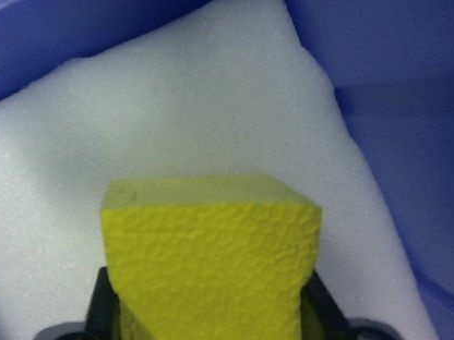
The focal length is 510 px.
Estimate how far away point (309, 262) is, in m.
0.133
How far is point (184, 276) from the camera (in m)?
0.135
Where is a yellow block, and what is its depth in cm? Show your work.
Pixel: (212, 255)
Endpoints: (109, 275), (309, 275)
Size in pixels = 309 - 109 = 200 px
Real size ≈ 5.3 cm
Distance from the camera = focal length × real size / size in pixels = 510 × 5.3 / 200 = 13.5 cm
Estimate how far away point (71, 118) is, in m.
0.204
